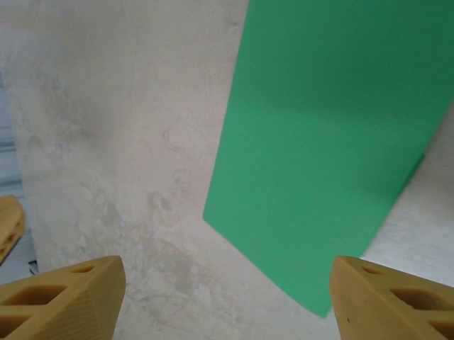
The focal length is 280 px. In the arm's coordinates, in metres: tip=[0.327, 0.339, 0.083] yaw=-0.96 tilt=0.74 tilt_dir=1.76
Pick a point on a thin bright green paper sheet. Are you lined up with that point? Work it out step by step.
Thin bright green paper sheet: pixel (342, 88)
Going straight down, the gripper lands at: (312, 214)
Error right in the picture ≈ 0.013 m
Error up in the picture ≈ 0.063 m
Picture right, in the arm's axes = (cos(yaw), sin(yaw)) = (cos(-0.96), sin(-0.96)) = (0.574, -0.819)
Picture up, in the arm's axes = (-sin(yaw), cos(yaw)) = (0.819, 0.574)
Move = error right × picture right + error up × picture up = 0.013 × (0.574, -0.819) + 0.063 × (0.819, 0.574) = (0.059, 0.026) m
Target = tip + move = (0.327, 0.339) + (0.059, 0.026) = (0.386, 0.365) m
Distance to move = √(0.059² + 0.026²) = 0.064 m
Lined up (within 0.02 m)? 0.064 ≥ 0.02, so no
